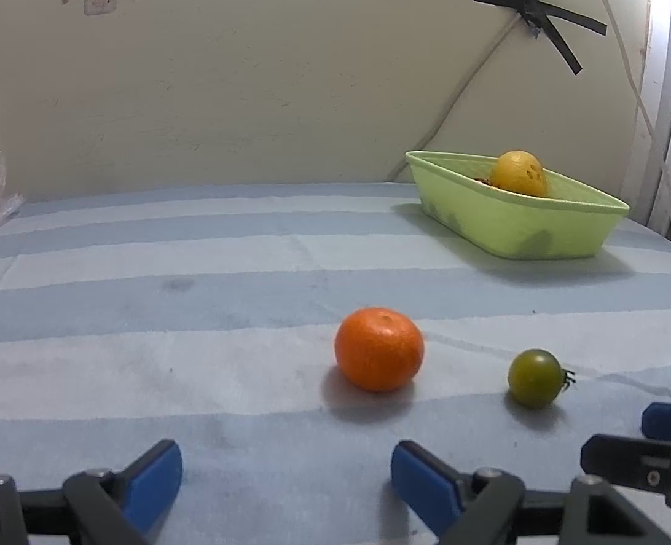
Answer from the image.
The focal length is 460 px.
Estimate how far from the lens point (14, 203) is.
approximately 387 millimetres

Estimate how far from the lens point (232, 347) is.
approximately 213 millimetres

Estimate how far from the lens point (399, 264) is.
approximately 310 millimetres

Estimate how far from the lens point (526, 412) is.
approximately 187 millimetres

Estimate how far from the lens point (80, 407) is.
approximately 165 millimetres

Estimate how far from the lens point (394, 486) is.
approximately 138 millimetres

